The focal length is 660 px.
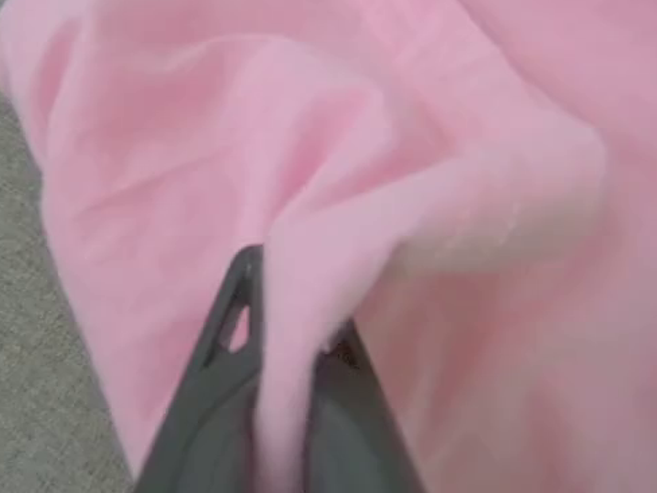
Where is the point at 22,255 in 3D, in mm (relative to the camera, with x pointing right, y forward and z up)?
(-73, 155, -2)

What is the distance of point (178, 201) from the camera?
13.0 cm

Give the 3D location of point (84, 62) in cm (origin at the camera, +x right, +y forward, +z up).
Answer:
(-5.0, 13.1, 3.8)

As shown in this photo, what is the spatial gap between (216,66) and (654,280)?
97 mm

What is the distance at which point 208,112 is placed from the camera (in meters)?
0.135

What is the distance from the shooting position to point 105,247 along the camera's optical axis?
0.125m

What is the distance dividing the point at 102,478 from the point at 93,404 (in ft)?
0.050

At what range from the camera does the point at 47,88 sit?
135mm

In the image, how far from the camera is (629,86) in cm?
14.1

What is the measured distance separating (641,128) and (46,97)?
0.124 m

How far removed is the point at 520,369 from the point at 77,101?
0.100m

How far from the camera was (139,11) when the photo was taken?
0.138 meters

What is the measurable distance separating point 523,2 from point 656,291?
6.9cm

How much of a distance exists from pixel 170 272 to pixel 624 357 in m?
0.086

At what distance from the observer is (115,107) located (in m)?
0.132

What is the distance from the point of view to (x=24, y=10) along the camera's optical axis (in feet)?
0.457

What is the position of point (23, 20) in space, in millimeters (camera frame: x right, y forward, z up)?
(-68, 139, 50)

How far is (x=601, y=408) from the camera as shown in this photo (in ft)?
0.423
